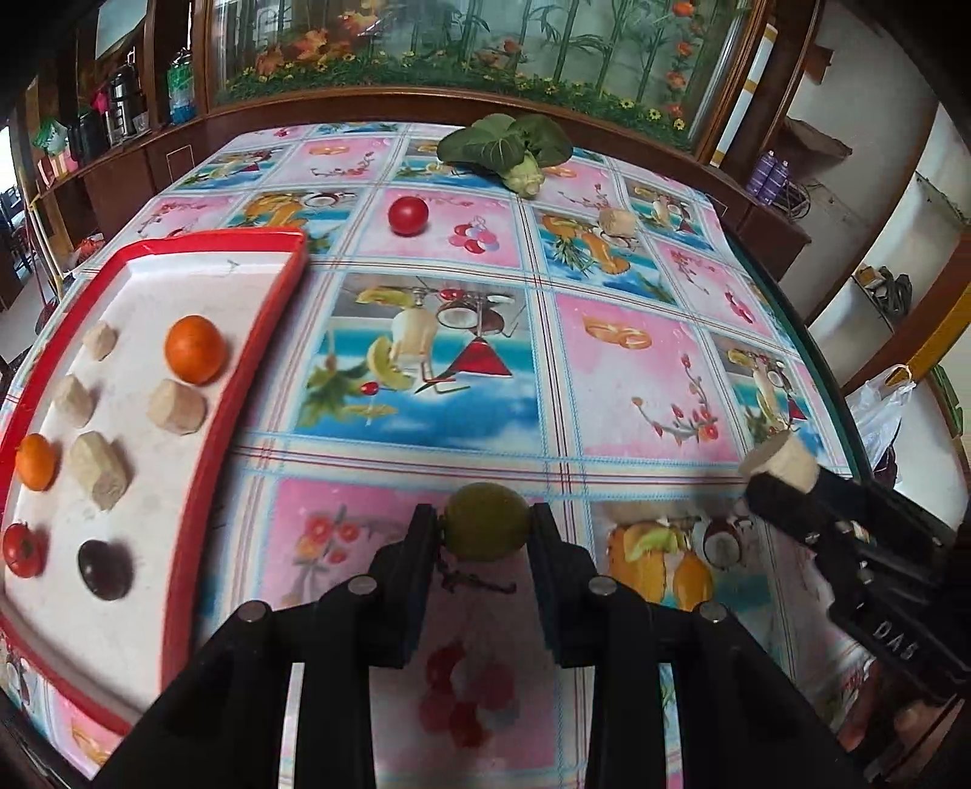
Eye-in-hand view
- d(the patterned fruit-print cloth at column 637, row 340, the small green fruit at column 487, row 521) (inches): 7
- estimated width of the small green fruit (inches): 1
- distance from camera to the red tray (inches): 6
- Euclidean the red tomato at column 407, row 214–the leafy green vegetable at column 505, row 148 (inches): 6
